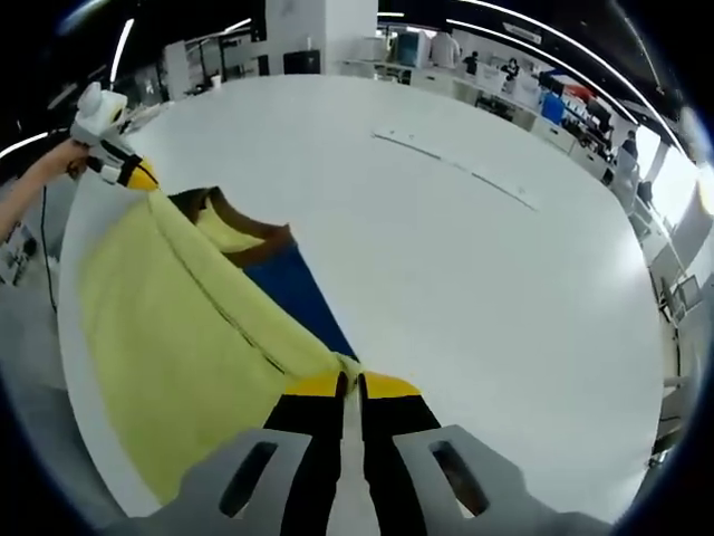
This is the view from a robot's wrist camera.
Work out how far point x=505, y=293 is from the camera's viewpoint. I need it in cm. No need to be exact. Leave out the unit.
17
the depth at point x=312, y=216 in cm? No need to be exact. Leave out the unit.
22
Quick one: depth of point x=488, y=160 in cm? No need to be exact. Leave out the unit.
33
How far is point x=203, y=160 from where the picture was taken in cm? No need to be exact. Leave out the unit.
31
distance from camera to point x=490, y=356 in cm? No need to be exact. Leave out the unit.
14
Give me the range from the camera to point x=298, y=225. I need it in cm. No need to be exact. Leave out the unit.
21
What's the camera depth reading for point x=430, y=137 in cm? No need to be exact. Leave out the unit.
36
